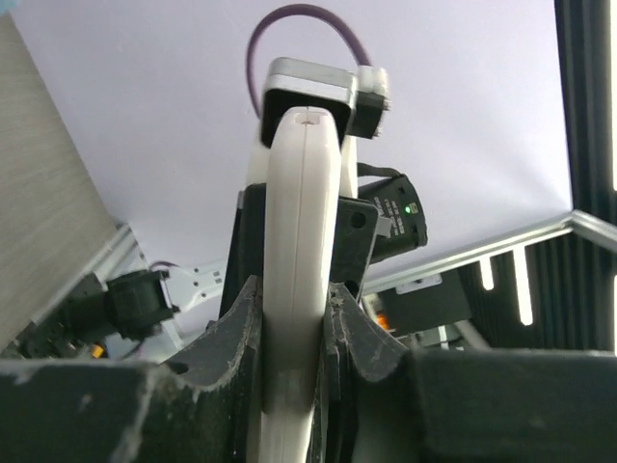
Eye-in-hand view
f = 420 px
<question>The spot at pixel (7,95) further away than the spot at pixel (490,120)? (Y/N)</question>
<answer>N</answer>
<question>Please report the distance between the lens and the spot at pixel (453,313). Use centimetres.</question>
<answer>107.6</answer>
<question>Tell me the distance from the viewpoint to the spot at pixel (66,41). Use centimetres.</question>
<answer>71.2</answer>
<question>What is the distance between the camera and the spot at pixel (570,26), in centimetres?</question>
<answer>226.3</answer>
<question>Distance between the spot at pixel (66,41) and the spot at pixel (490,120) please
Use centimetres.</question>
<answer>80.5</answer>
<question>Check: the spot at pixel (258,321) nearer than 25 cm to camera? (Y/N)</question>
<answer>Y</answer>
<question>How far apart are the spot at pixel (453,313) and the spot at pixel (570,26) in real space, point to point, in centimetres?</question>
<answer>207.7</answer>
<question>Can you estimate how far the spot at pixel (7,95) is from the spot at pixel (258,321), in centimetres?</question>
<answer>67.8</answer>
